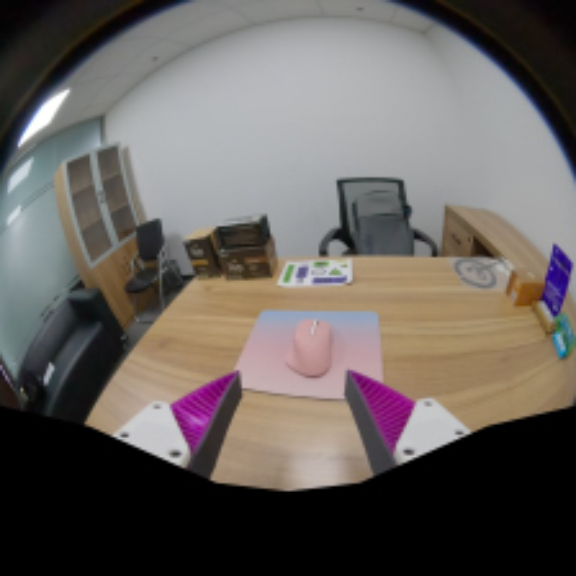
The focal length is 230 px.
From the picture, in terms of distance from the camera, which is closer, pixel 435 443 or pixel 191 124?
pixel 435 443

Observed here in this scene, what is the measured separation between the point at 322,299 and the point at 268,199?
144.4cm

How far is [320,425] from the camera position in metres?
0.28

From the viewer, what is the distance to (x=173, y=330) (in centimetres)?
51.5

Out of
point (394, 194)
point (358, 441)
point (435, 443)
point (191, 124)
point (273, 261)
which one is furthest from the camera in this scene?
point (191, 124)

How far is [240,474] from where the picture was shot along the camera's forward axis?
0.22m

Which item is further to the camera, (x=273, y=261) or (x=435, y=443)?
(x=273, y=261)

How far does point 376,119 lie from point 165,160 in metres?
1.89

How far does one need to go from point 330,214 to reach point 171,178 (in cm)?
155.5

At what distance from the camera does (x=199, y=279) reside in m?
0.72

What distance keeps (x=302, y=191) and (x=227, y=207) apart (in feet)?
2.22

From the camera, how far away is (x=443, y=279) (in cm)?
50.1

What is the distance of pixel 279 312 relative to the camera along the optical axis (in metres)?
0.51

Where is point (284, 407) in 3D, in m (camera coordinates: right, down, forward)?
(-0.007, 0.184, 0.311)

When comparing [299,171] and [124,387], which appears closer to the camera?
[124,387]

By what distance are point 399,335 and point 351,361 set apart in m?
0.12

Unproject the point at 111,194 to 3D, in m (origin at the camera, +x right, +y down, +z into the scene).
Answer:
(-1.792, -0.948, 1.575)

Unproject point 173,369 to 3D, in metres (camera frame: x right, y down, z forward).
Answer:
(-0.239, 0.170, 0.403)

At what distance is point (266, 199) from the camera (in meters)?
1.74

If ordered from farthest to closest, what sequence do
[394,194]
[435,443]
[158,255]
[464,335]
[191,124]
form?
[158,255] > [191,124] > [394,194] > [464,335] > [435,443]

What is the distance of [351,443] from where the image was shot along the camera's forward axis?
24.2 centimetres

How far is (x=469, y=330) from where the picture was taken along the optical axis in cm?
34.5

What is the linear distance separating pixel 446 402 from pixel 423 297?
0.908 feet
